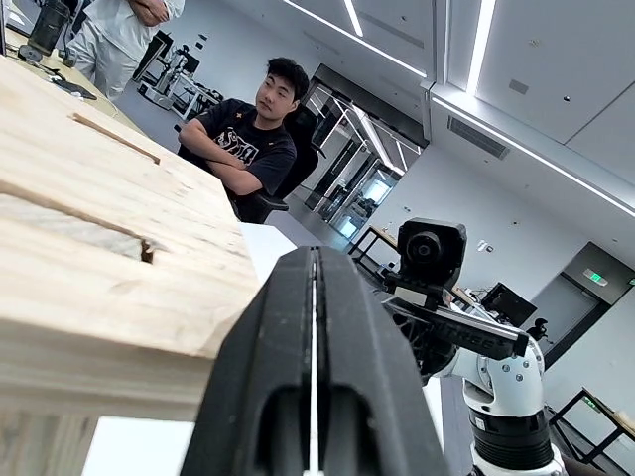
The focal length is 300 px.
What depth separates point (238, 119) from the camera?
1265 mm

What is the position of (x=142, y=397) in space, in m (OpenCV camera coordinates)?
(-0.044, 0.038, 0.076)

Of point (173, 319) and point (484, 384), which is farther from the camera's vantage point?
point (484, 384)

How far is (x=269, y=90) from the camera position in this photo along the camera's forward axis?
3.880 ft

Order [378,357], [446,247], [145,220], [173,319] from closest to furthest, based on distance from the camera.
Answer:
[378,357]
[173,319]
[145,220]
[446,247]

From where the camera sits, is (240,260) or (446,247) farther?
(446,247)

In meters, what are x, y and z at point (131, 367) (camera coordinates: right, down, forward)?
(-0.043, 0.028, 0.070)

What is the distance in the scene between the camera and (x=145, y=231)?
4.12 inches

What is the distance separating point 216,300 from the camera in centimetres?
9.7

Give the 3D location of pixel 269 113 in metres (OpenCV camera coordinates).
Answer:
(-0.187, -0.531, 1.206)

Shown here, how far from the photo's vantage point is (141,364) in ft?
0.233

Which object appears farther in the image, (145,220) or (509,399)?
(509,399)

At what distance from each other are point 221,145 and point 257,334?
1337mm

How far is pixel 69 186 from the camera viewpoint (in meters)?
0.097

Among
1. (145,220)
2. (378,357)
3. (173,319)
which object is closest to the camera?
(378,357)

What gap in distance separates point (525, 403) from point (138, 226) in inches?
13.21

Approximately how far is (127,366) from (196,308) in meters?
0.022

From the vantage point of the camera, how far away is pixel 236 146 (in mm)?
1252

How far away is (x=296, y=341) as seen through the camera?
59 millimetres

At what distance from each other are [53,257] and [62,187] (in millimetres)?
36

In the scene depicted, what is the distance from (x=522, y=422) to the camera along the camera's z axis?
0.900 ft

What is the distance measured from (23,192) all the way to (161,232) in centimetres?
3.8
